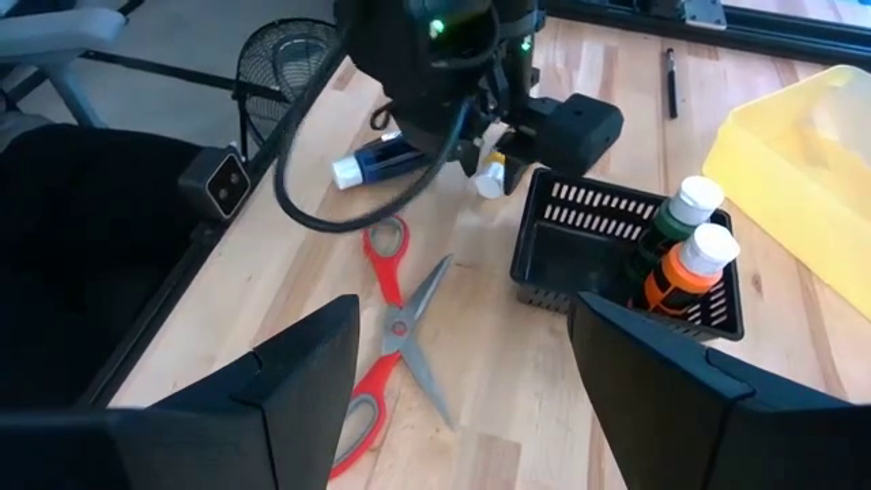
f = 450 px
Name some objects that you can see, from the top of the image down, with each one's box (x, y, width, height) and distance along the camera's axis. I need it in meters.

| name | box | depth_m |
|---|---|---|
| gray chair | [0, 8, 125, 119] | 0.631 |
| black mesh fan | [234, 19, 105, 138] | 1.155 |
| yellow plastic bin | [704, 65, 167, 253] | 0.452 |
| blue paint bottle | [332, 131, 98, 60] | 0.398 |
| black plastic basket | [510, 169, 234, 173] | 0.386 |
| green paint bottle | [626, 176, 98, 110] | 0.301 |
| red scissors | [331, 216, 121, 263] | 0.376 |
| orange paint bottle | [637, 223, 103, 93] | 0.276 |

